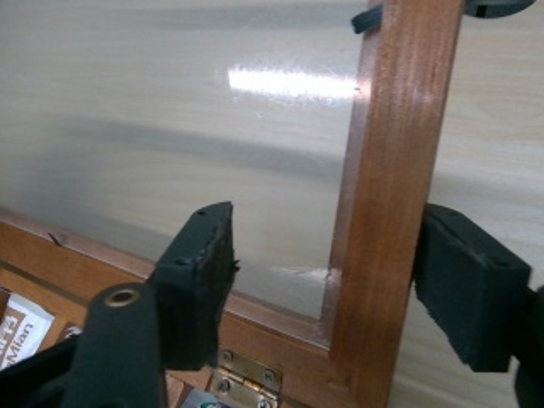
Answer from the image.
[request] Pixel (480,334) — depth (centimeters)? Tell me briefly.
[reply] 7 centimeters or so.
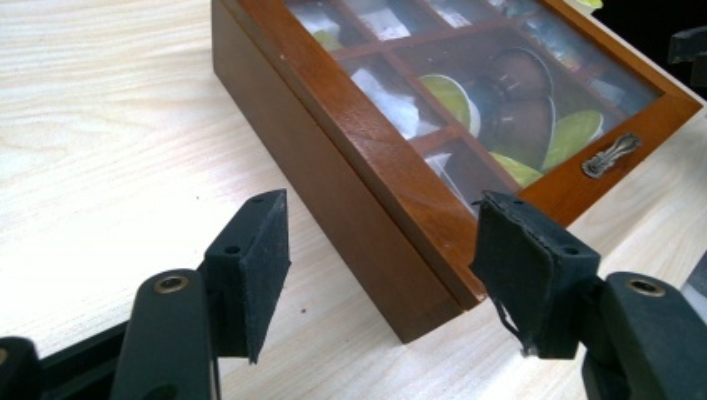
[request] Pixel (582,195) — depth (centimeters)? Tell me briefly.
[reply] 16 centimeters or so.
